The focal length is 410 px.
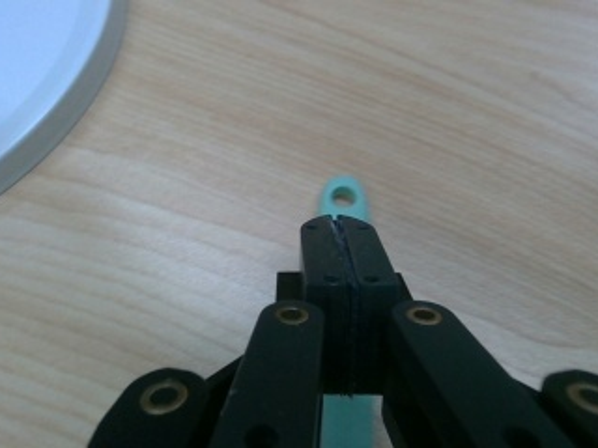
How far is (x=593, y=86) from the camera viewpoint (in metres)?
0.151

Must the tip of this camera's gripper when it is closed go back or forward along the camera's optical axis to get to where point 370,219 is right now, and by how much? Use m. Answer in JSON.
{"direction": "forward", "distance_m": 0.020}

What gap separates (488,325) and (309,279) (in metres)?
0.070

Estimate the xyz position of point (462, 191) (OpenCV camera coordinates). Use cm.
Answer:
(5.5, -1.1, 13.5)

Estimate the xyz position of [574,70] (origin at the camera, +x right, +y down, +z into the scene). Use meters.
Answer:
(0.105, -0.059, 0.154)

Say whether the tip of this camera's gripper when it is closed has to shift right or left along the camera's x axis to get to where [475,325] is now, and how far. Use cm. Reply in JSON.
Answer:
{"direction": "right", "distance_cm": 4.3}

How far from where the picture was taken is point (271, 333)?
6.6 cm

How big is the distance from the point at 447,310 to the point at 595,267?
0.274 feet

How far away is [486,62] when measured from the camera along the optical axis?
0.156 meters

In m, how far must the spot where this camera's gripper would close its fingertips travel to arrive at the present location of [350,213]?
0.022

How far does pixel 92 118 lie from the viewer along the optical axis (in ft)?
0.493

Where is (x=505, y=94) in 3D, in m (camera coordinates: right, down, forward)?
(0.077, -0.048, 0.150)

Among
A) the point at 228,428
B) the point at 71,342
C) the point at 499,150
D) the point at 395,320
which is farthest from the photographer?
the point at 499,150

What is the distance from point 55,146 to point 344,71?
110mm

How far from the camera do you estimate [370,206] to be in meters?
0.134

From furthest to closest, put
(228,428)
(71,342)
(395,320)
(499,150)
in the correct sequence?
(499,150), (71,342), (395,320), (228,428)

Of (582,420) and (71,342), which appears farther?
(71,342)

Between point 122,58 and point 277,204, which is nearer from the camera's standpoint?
point 277,204

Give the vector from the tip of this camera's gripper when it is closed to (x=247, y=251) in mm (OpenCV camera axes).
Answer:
(-25, 2, 17)

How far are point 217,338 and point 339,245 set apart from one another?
52mm

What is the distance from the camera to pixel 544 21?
163mm

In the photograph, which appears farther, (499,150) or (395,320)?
(499,150)

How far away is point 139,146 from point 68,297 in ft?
0.185

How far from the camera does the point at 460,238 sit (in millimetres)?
129

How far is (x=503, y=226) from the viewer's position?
0.428 feet

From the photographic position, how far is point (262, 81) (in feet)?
0.508
